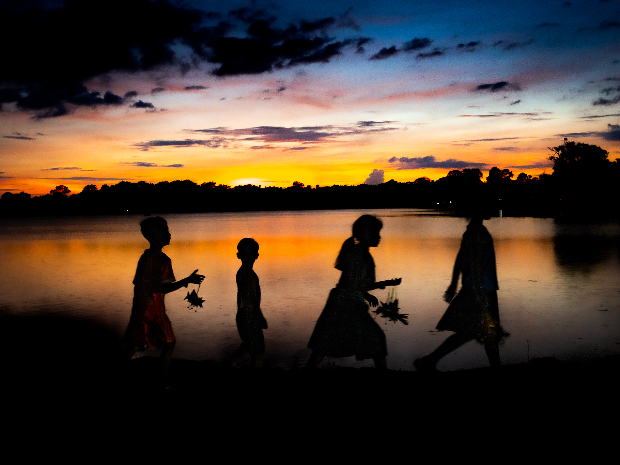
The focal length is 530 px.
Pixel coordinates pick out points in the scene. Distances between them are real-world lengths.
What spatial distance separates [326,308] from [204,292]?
1252cm

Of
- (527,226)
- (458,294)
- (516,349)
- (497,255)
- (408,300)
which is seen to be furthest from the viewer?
(527,226)

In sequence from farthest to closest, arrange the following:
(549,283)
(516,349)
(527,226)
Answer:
(527,226), (549,283), (516,349)

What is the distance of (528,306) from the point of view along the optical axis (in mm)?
14024

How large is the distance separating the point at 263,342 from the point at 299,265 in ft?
66.2

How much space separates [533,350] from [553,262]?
17109mm

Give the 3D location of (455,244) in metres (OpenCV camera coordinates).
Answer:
(10.81, 0.89, 39.63)

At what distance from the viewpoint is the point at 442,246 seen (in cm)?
3764

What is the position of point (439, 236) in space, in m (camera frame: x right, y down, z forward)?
(12.25, 0.35, 50.28)

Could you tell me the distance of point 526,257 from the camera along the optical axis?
27653 mm

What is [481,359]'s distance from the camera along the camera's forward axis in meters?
8.76

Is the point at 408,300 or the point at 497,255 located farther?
the point at 497,255

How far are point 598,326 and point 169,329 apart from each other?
10.0 m

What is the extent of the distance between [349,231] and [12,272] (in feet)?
136

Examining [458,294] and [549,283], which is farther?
[549,283]

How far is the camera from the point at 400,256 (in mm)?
30862

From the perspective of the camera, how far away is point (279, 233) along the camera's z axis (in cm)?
6007

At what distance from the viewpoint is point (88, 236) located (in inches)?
2399

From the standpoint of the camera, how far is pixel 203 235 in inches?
2332

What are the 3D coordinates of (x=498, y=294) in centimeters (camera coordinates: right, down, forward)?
(570, 188, 1616)

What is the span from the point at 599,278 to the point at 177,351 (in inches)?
633

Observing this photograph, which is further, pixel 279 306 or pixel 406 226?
pixel 406 226

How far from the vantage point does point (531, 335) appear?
10.9 meters
